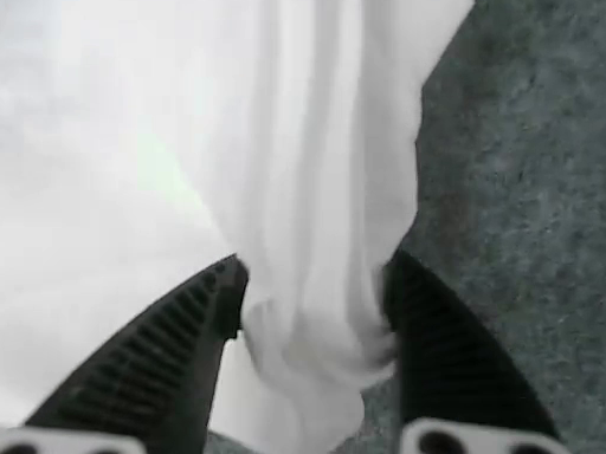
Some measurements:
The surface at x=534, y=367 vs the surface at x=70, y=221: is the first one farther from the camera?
yep
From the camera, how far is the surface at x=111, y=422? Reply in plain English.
Depth: 82 mm.
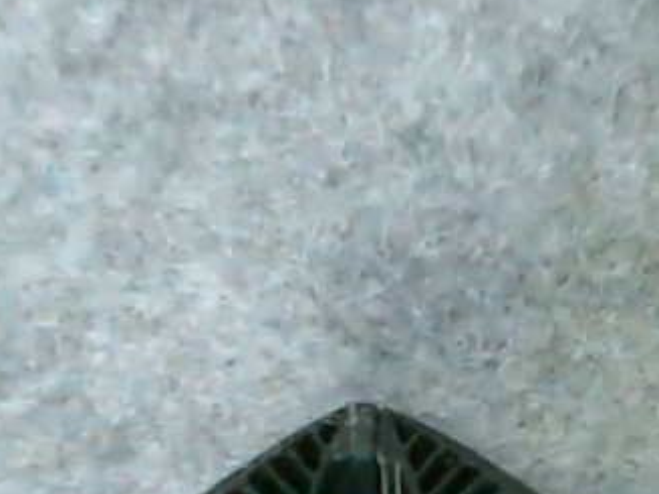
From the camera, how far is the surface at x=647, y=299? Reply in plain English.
Depth: 119 mm.
